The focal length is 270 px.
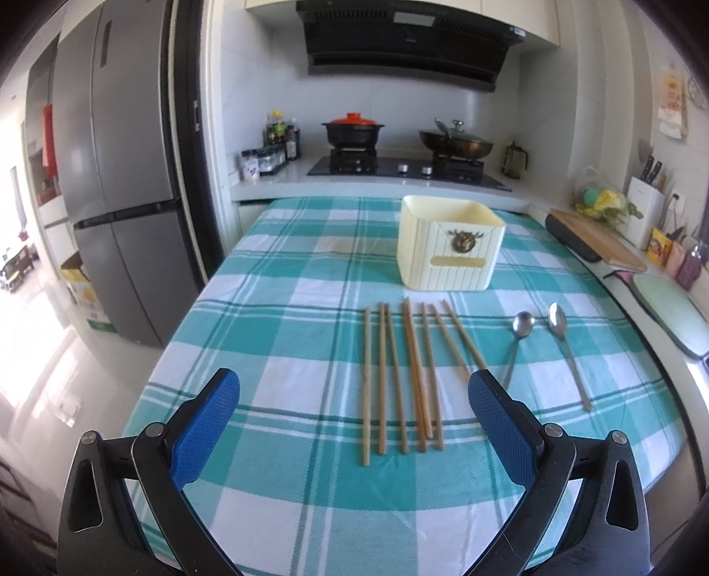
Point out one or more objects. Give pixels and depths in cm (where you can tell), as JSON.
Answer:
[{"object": "teal checked tablecloth", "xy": [284, 310], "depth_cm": 40.1}, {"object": "cream utensil box", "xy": [450, 244], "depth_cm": 39.1}, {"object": "fridge", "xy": [115, 177]}]

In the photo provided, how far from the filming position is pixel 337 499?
7.58 inches

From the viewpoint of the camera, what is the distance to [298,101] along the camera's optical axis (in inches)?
42.37

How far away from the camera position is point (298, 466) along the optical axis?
21.8cm

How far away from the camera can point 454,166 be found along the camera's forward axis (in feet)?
3.10

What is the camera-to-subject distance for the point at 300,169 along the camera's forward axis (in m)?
0.97

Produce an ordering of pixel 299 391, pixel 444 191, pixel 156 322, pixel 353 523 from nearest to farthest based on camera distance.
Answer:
1. pixel 353 523
2. pixel 299 391
3. pixel 444 191
4. pixel 156 322

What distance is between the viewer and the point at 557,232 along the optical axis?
62.8 centimetres

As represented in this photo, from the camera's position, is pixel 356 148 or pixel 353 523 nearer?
pixel 353 523

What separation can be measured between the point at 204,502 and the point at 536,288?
2.012 feet

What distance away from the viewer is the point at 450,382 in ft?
0.98

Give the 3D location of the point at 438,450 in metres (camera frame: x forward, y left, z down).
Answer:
(0.231, -0.085, 0.156)

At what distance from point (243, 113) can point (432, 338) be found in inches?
39.07

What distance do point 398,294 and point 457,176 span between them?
75.9 cm

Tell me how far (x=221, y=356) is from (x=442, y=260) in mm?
350

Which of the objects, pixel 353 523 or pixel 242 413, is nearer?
pixel 353 523

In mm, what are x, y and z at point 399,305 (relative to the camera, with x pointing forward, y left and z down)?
(415, -72, 18)

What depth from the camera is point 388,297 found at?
431 millimetres
